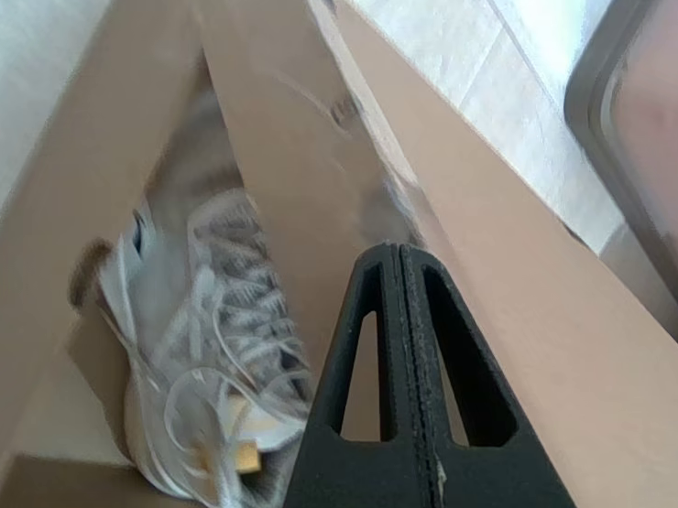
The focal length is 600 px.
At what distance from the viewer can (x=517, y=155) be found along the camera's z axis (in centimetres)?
54.4

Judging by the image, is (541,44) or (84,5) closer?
(84,5)

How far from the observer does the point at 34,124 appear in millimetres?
291

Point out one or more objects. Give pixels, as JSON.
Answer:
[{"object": "shoe", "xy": [199, 355]}, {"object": "lid", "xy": [583, 365]}]

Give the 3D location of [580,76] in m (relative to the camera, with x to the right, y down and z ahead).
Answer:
(0.217, -0.159, 0.542)

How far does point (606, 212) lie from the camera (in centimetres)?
70.5

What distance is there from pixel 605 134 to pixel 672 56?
87 mm

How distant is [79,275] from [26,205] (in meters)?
0.07

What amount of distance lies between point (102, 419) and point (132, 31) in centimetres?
23.0

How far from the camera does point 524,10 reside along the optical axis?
18.82 inches

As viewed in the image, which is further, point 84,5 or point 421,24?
point 421,24

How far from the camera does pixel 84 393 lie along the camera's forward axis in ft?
1.15

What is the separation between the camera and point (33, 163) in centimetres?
29.1

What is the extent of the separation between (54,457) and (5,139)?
0.19 meters

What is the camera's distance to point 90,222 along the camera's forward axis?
240 millimetres

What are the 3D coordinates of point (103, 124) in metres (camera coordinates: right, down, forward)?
(-0.102, -0.056, 0.260)

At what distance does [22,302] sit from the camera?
25.2 centimetres
